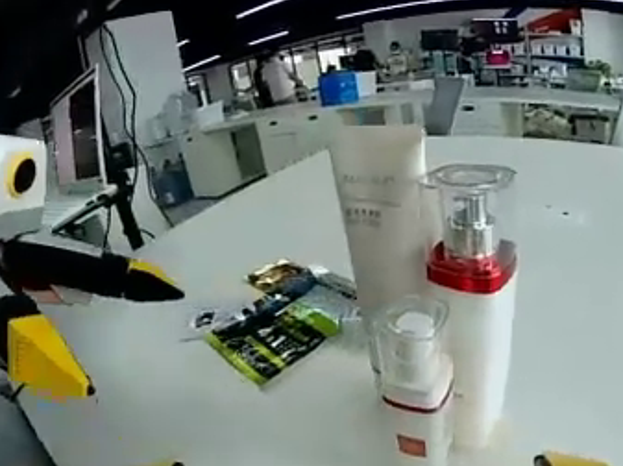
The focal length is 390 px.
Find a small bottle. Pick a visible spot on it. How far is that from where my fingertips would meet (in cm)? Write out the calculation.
Where the fingertips would meet: pixel (391, 450), depth ≈ 12.8 cm
Small bottle: pixel (413, 361), depth ≈ 15.2 cm
Ahead = object depth - fingertip depth = 15.2 - 12.8 = 2.4 cm
Right of the fingertips ≈ 1.0 cm
Down from the fingertips ≈ -2.8 cm
Straight-line distance = sqrt(ahead^2 + right^2 + down^2) = sqrt(2.4^2 + 1.0^2 + (-2.8)^2) = 3.8 cm
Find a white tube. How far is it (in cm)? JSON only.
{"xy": [376, 161], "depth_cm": 18.1}
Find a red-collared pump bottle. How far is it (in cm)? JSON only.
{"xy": [470, 235], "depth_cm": 16.1}
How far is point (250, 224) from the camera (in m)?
0.655
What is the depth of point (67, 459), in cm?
24.5
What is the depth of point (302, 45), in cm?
487.9
